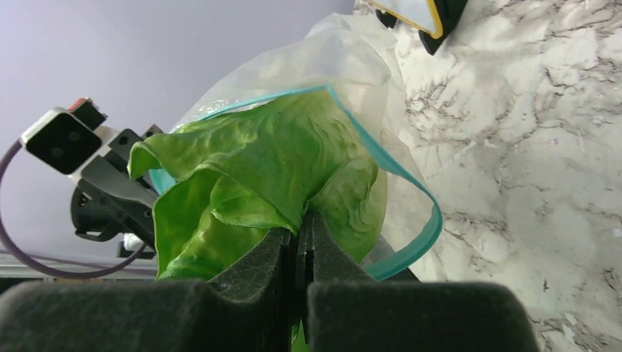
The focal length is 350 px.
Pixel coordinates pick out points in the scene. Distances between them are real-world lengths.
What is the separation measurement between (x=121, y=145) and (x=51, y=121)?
0.057 meters

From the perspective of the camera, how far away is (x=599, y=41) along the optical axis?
23.0 cm

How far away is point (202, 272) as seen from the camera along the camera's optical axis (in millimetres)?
132

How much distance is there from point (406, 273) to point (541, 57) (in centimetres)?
28.0

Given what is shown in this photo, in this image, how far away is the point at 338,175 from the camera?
0.151m

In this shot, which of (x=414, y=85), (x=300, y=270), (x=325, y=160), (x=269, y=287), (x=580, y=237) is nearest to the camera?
(x=269, y=287)

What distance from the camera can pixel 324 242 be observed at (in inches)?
4.16

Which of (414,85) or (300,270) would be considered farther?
(414,85)

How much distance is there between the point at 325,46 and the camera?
8.18 inches

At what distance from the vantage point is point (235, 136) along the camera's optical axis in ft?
0.468

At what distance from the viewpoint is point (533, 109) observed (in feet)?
0.906

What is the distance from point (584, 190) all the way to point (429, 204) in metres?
0.179

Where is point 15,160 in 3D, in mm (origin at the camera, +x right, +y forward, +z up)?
(-589, 705, 30)

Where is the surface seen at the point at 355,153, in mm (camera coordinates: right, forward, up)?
(20, 162, 10)

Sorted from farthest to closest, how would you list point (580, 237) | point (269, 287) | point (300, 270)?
point (580, 237) → point (300, 270) → point (269, 287)

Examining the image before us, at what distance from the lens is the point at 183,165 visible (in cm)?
14.0

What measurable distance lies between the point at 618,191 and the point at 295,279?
22.5 cm

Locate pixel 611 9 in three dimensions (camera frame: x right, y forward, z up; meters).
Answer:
(0.198, 0.224, 0.110)

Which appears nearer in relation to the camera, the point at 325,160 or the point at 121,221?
the point at 325,160

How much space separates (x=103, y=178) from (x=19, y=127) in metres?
0.596

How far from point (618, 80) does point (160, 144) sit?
27.1 centimetres

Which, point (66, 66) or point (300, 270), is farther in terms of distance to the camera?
point (66, 66)

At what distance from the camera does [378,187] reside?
165mm
